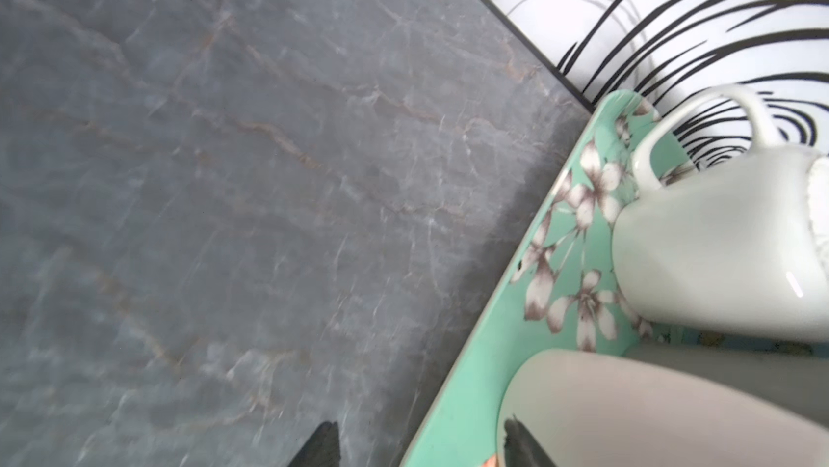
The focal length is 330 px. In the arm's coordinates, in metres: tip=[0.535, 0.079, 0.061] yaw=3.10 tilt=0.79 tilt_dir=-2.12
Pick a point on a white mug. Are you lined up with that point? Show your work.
White mug: pixel (729, 248)
Spot straight below the gripper: (369, 395)
Error right in the picture ≈ 0.140 m
Error up in the picture ≈ 0.059 m
Picture right, in the arm's axes = (cos(yaw), sin(yaw)) = (cos(3.10), sin(3.10)) = (-0.999, 0.042)
Picture up, in the arm's axes = (-sin(yaw), cos(yaw)) = (-0.042, -0.999)
Move = error right · picture right + error up · picture up = 0.140 · (-0.999, 0.042) + 0.059 · (-0.042, -0.999) = (-0.142, -0.053) m
Goal = tip + move = (0.535, 0.079) + (-0.142, -0.053) = (0.393, 0.026) m
Distance to move = √((-0.142)² + (-0.053)²) = 0.152 m
Lined up (within 0.02 m)? 0.152 ≥ 0.02, so no
